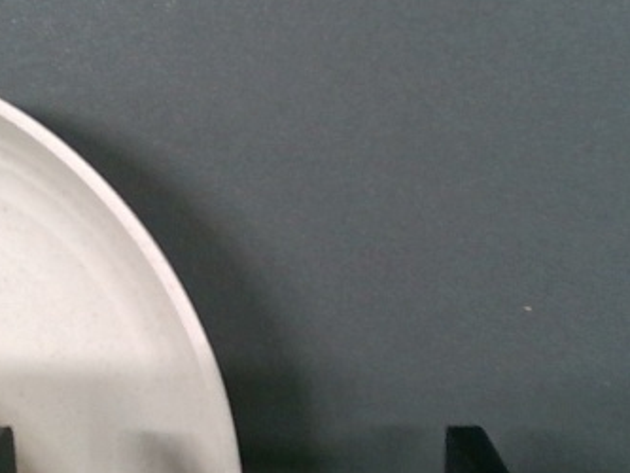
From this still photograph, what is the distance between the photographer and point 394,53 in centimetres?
16.6

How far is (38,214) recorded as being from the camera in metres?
0.171

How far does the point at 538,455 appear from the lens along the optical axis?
169mm

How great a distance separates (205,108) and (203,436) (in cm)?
7.5

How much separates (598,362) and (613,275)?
0.019 metres

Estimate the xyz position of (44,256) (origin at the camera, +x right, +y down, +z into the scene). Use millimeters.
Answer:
(-65, 5, 173)

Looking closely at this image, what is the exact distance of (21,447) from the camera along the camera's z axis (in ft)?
0.590

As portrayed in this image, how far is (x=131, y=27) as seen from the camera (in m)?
0.173

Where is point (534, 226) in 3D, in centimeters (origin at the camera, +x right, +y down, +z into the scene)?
(4.8, -0.3, 16.5)

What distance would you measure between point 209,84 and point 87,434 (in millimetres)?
88

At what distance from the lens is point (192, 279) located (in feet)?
0.580

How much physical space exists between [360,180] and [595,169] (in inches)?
2.00

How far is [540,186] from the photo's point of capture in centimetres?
16.4

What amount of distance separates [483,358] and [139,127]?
3.82 inches

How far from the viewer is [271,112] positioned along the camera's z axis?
17.1cm

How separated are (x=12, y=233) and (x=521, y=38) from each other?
0.418 feet

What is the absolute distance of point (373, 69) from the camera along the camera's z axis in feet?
0.547

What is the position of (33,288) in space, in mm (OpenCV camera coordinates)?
(-69, 13, 175)
